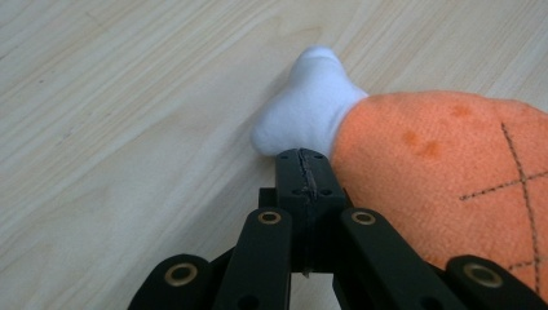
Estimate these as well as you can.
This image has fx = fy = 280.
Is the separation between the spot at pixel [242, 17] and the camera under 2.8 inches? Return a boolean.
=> false
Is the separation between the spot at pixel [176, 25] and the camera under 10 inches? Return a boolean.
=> true
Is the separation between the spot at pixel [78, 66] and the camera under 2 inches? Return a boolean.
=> false
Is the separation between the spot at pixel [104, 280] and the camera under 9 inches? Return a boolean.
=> true
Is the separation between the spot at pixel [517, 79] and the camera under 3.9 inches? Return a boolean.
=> false
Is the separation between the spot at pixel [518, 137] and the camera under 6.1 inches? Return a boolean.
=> true
